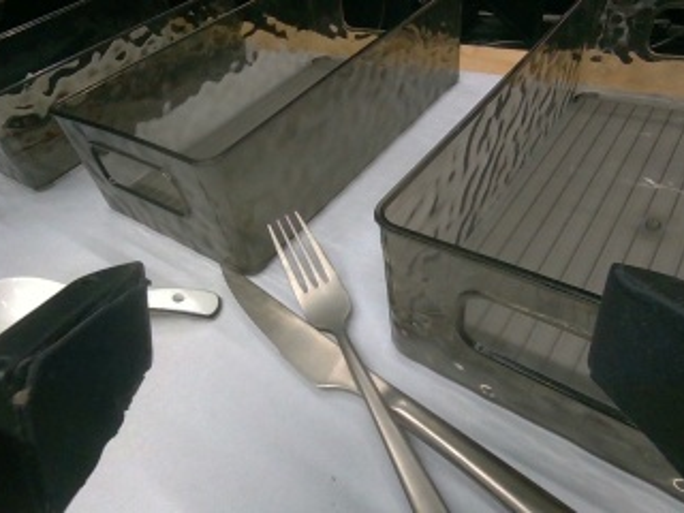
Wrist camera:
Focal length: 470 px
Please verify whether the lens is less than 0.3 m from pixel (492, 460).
yes
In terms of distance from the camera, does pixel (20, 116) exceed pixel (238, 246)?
yes
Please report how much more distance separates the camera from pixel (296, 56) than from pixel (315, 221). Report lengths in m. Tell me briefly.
Estimated 0.148 m.
